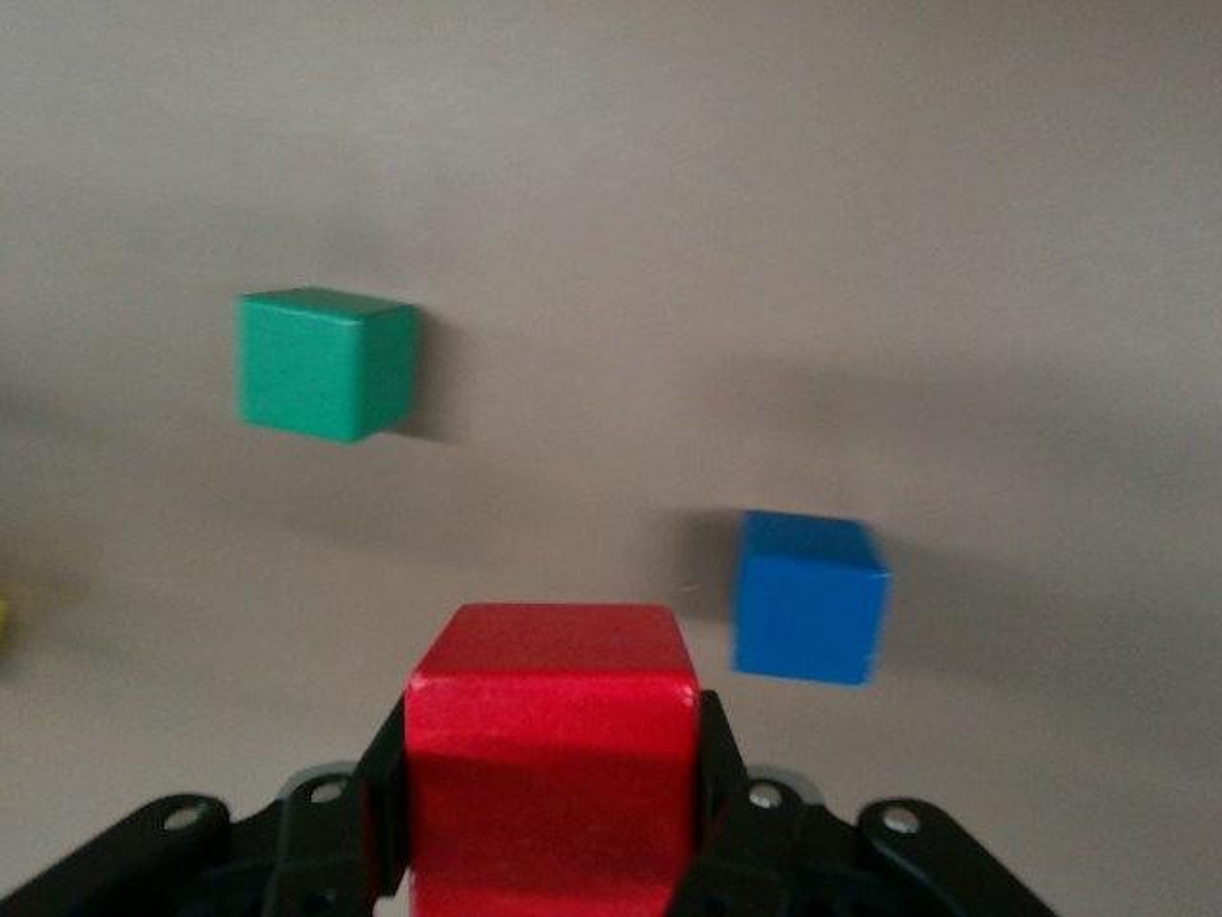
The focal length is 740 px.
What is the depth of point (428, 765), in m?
0.128
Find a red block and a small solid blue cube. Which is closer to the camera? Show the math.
Red block: pixel (554, 715), depth ≈ 12.8 cm
Small solid blue cube: pixel (812, 574), depth ≈ 25.9 cm
Depths: 12.8 < 25.9
Closer: red block
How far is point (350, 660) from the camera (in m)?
0.364
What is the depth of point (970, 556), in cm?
29.9
